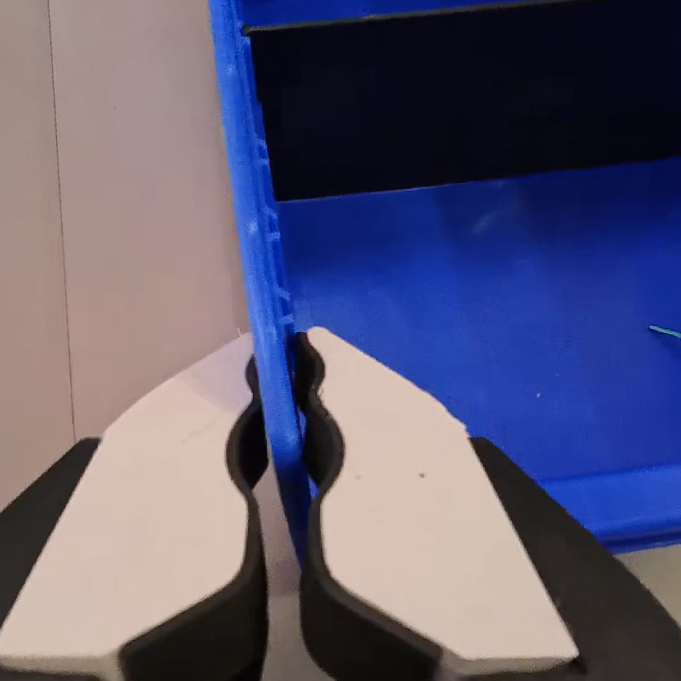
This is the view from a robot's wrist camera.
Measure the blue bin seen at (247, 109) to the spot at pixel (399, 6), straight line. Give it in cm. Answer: 19 centimetres.
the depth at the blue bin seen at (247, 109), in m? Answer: 0.14 metres.
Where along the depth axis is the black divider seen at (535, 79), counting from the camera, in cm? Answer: 20 centimetres.
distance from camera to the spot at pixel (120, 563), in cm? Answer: 7 centimetres.
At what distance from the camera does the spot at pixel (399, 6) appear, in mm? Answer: 293 millimetres.
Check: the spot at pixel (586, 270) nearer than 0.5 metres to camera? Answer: Yes.
